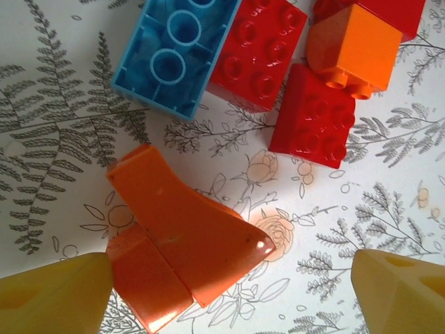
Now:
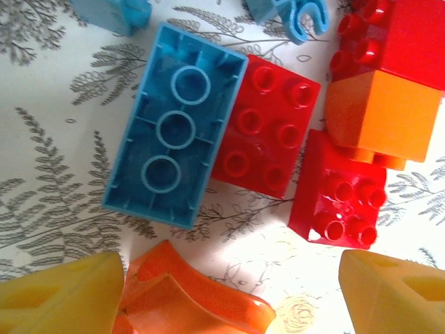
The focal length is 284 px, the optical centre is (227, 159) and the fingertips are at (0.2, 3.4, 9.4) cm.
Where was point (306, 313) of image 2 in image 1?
[280, 235]
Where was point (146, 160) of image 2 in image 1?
[155, 51]
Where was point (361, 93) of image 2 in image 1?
[340, 25]
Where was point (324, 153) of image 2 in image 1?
[306, 78]
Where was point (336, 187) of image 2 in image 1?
[315, 105]
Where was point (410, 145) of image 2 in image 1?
[376, 73]
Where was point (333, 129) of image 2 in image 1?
[314, 60]
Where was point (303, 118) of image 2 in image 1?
[292, 39]
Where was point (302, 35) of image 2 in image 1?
out of view
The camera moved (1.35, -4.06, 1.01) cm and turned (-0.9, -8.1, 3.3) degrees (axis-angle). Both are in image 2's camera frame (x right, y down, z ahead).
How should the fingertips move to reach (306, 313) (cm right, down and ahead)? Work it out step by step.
Match in image 1: (280, 235)
Lens distortion: small
Corrected for the turn = (280, 235) rotated by (0.9, 8.1, -3.3) degrees = (327, 229)
Parallax in y = 229 − 313 = -84 px
Pixels from centre = 229 − 159 = 70 px
Depth = (focal length × move down − pixels from centre × move ahead) ÷ parallax = (284 × (-4.06) − 70 × 1.01) ÷ (-84) = (-1153.04 − 70.7) ÷ (-84) = -1223.74 ÷ (-84) = 14.6 cm
Right of the camera = (x − centre x) × depth ÷ focal length = (306 − 227) × 14.6 ÷ 284 = 4.1 cm
Down from the camera = (y − centre y) × depth ÷ focal length = (313 − 159) × 14.6 ÷ 284 = 7.9 cm
From the fingertips = (right, down, depth) − fingertips = (4.1, 7.9, 14.6) − (0.2, 3.4, 9.4) = (3.9, 4.5, 5.2) cm
Is that point where the fingertips would close? no
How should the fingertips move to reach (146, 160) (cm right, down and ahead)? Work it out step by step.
Match in image 1: (155, 51)
Lens distortion: small
Corrected for the turn = (155, 51) rotated by (0.9, 8.1, -3.3) degrees = (190, 52)
Parallax in y = 52 − 160 = -108 px
Pixels from centre = 52 − 159 = -107 px
Depth = (focal length × move down − pixels from centre × move ahead) ÷ parallax = (284 × (-4.06) − (-107) × 1.01) ÷ (-108) = (-1153.04 − (-108.07)) ÷ (-108) = -1044.97 ÷ (-108) = 9.7 cm
Right of the camera = (x − centre x) × depth ÷ focal length = (146 − 227) × 9.7 ÷ 284 = -2.8 cm
Down from the camera = (y − centre y) × depth ÷ focal length = (160 − 159) × 9.7 ÷ 284 = 0.0 cm
From the fingertips = (right, down, depth) − fingertips = (-2.8, 0.0, 9.7) − (0.2, 3.4, 9.4) = (-3.0, -3.4, 0.3) cm
Is that point where the fingertips would close? no
